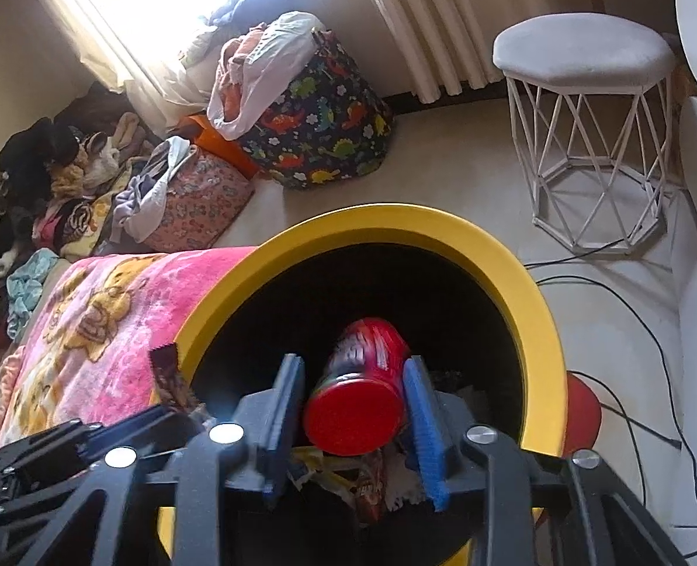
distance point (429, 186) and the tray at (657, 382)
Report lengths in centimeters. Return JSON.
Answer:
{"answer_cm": null}
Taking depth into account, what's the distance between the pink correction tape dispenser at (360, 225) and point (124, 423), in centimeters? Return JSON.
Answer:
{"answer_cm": null}
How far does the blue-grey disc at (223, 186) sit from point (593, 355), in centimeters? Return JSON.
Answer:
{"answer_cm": null}
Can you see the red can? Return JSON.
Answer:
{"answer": true}
